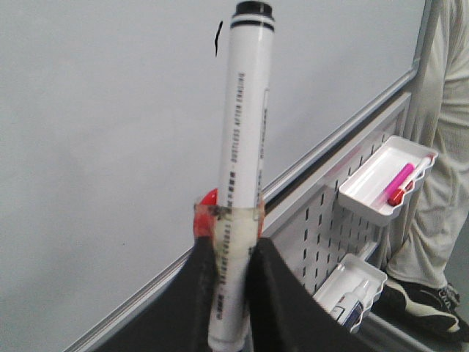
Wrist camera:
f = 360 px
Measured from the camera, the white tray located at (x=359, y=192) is 0.572 meters away.
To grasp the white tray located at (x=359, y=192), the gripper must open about 0.091 meters.
